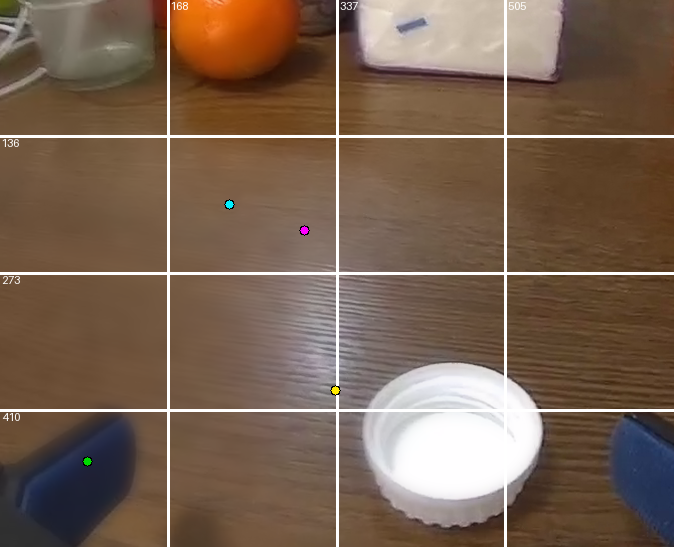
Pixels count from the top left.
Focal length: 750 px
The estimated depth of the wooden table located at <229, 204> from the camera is 28.0 centimeters.
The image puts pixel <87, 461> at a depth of 11.9 centimeters.
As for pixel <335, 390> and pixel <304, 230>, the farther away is pixel <304, 230>.
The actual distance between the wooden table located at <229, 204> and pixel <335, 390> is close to 10.3 centimeters.
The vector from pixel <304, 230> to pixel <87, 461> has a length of 15.6 centimeters.
